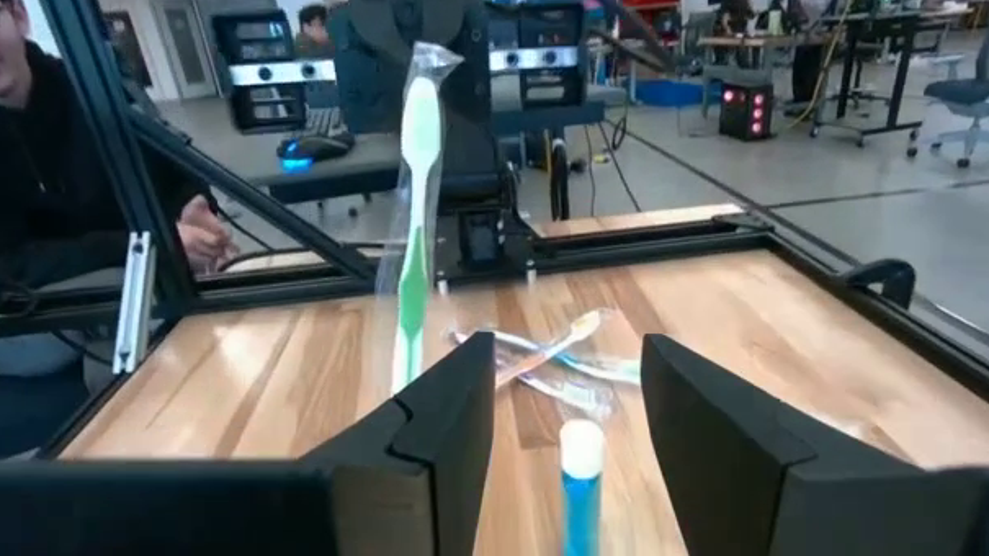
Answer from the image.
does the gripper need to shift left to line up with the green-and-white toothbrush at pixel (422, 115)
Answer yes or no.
Yes.
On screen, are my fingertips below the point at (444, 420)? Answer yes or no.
No.
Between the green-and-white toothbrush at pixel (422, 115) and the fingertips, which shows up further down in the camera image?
The fingertips.
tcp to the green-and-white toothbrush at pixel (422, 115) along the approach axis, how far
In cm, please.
9.4
